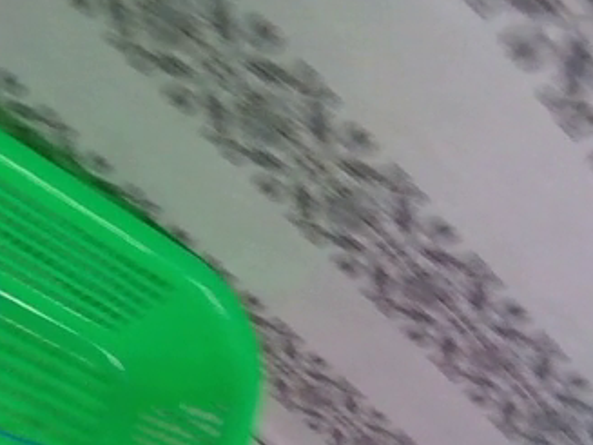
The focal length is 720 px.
Operator: How far does the spot at pixel (225,329) lie from the point of view of this shot? Report lengths in mm. No need to be exact. Spell it out.
Robot: four hundred three millimetres
Operator: depth of the spot at pixel (256,106)
Report lengths in mm. No need to be exact. Spell it out.
Robot: three hundred fifteen millimetres
Operator: When you look at this picture and think about how far things are from the camera, which would you say is nearer, the spot at pixel (323,333) or the spot at pixel (559,306)?
Robot: the spot at pixel (559,306)
Operator: how far is the spot at pixel (184,213) from the spot at pixel (323,333) in real life
Report lengths in mm. No need to be exact. Spell it out.
Robot: one hundred nine millimetres
Operator: Is it the case that the spot at pixel (274,393) lies farther from the camera than the spot at pixel (184,213)?
Robot: yes
Operator: what is distance of the spot at pixel (191,351) to the camera
Report lengths in mm. No need to be exact. Spell it out.
Robot: four hundred eleven millimetres
Operator: What is the Euclidean distance between the spot at pixel (274,393) and the spot at pixel (256,106)? Report lengths in mm. No need to be exact. Spell it out.
Robot: two hundred thirty-eight millimetres
